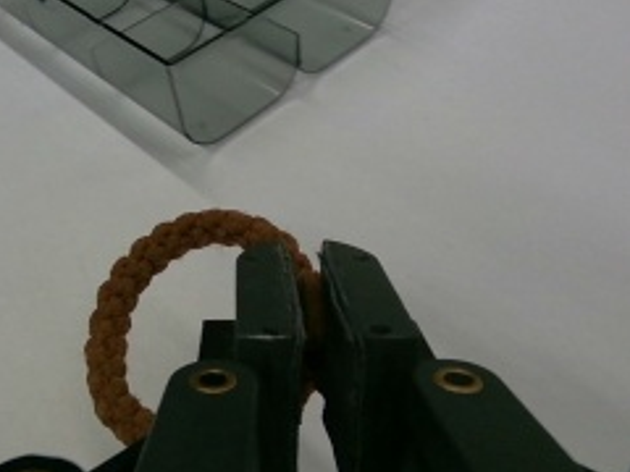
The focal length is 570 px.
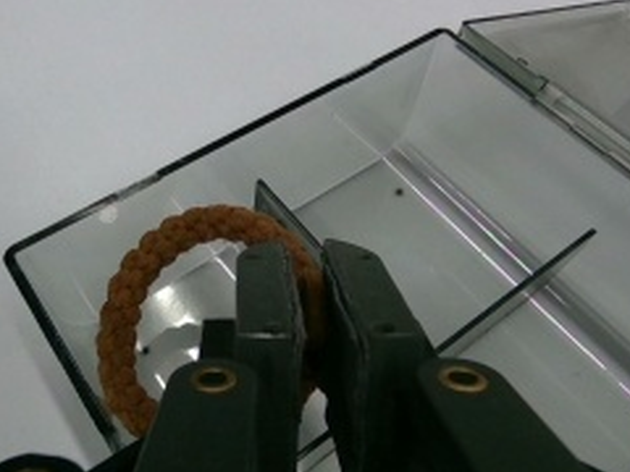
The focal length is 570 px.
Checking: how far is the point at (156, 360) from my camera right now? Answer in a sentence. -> The point at (156, 360) lies at roughly 14.2 centimeters from the camera.
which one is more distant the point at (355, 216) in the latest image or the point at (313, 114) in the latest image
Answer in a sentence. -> Given the point at (355, 216) in the latest image and the point at (313, 114) in the latest image, the farther one from the lens is the point at (355, 216) in the latest image.
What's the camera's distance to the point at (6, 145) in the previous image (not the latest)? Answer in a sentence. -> The image puts the point at (6, 145) in the previous image (not the latest) at a depth of 23.4 centimeters.
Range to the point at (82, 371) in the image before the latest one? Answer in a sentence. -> Seen from the camera, the point at (82, 371) in the image before the latest one lies at a depth of 16.7 centimeters.
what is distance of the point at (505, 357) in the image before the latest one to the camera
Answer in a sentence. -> Relative to the camera, the point at (505, 357) in the image before the latest one sits at a depth of 16.9 centimeters.
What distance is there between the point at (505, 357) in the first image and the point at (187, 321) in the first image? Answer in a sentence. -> As the crow flies, the point at (505, 357) in the first image to the point at (187, 321) in the first image is 9.5 centimeters.
